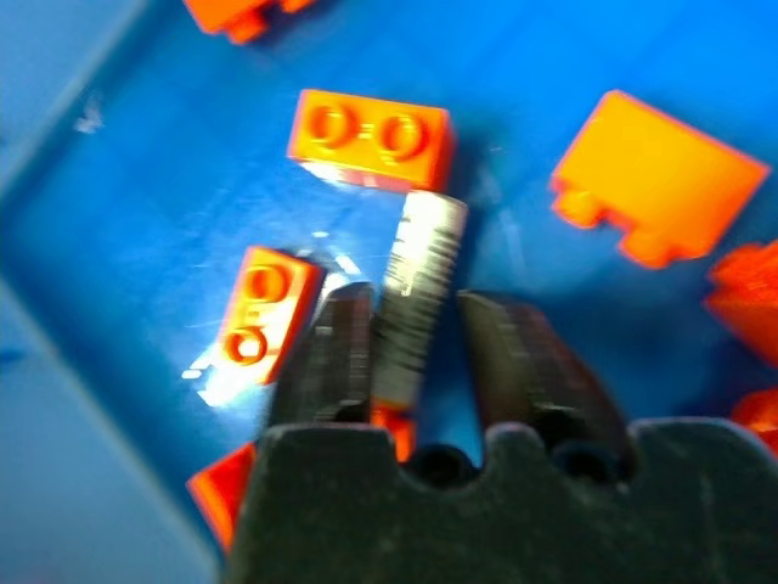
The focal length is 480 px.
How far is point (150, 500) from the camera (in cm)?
12.0
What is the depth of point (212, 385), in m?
0.12
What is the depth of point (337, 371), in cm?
7.4
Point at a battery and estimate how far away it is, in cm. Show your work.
Pixel: (430, 230)
Edges: (384, 405), (439, 194)
Size in the image = sqrt((439 - 384)**2 + (405 - 194)**2) = 218 px
Actual size ~ 4.9 cm
Distance from the camera = focal length * actual size / size in the image = 480 * 4.9 / 218 = 10.8 cm
